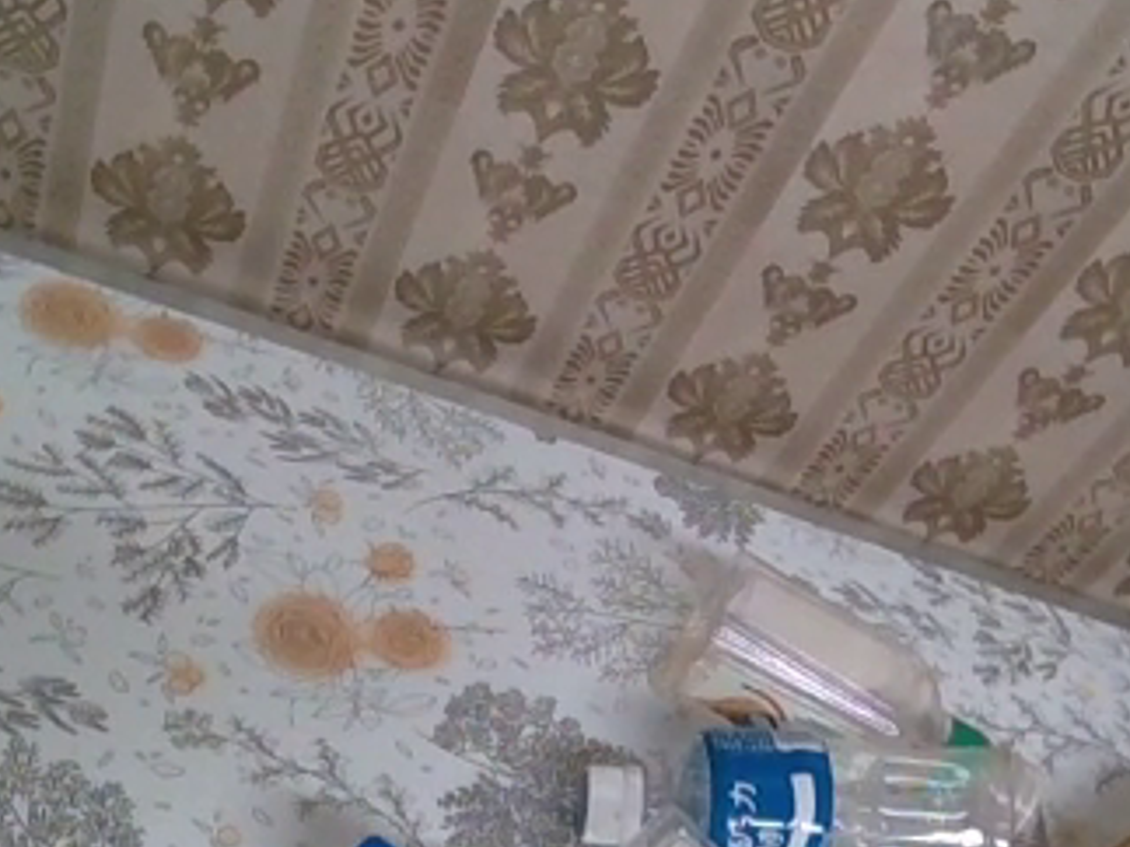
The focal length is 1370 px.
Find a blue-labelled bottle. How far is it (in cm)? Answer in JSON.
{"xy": [823, 813], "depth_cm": 49.6}
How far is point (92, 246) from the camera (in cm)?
62.9
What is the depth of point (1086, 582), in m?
0.774
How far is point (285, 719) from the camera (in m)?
0.504
